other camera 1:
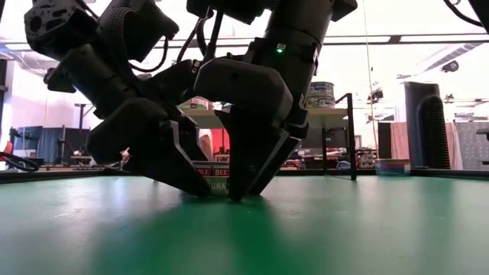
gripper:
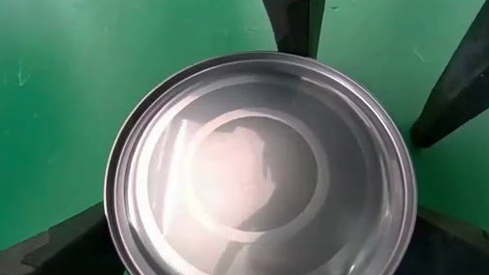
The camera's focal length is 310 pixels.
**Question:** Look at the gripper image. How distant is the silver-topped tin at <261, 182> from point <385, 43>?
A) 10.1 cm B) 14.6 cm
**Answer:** A

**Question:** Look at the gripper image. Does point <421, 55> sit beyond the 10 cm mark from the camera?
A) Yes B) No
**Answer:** A

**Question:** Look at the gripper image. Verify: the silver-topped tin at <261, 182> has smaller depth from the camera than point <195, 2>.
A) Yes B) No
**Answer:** A

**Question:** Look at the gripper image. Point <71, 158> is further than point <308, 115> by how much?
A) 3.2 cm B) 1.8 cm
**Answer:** A

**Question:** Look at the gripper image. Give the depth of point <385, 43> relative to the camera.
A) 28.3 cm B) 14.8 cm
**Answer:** B

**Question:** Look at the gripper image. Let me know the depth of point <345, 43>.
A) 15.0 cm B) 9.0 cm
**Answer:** A

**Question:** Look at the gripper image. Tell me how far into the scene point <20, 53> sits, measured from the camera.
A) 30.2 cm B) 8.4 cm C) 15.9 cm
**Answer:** C

